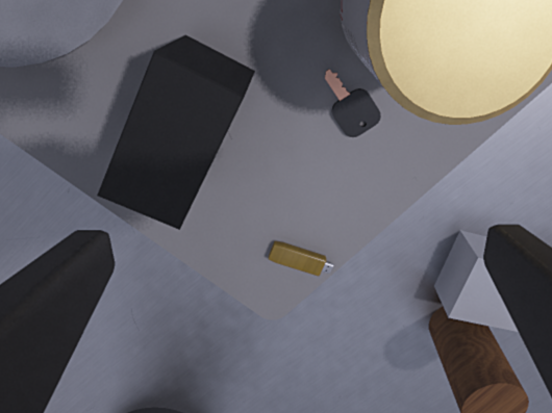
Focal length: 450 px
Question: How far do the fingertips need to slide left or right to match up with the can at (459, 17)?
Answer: For the can at (459, 17): 55mm right.

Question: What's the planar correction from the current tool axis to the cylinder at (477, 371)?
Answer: You'd go 110mm right and 178mm down.

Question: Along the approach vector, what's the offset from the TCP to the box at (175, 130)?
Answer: Roughly 126mm ahead of the tips.

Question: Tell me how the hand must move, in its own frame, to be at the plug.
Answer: 3mm left, 126mm down and 184mm forward to reach the plug.

